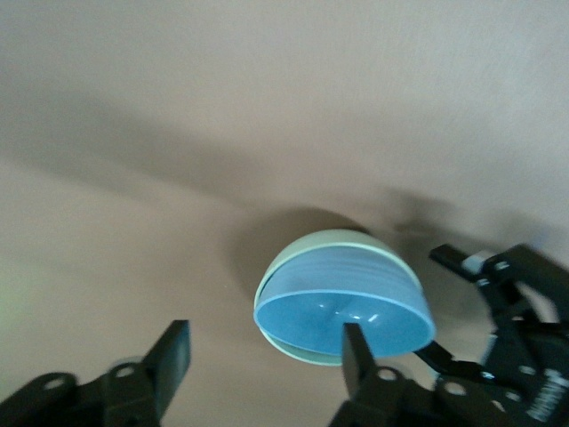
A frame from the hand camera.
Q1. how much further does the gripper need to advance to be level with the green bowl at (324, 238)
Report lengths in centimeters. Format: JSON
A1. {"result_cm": 11.1}

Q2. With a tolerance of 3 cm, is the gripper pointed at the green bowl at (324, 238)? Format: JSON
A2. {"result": false}

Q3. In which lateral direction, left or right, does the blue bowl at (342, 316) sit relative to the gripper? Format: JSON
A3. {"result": "right"}

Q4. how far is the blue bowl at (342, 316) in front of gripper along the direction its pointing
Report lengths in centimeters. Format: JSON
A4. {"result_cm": 15.1}

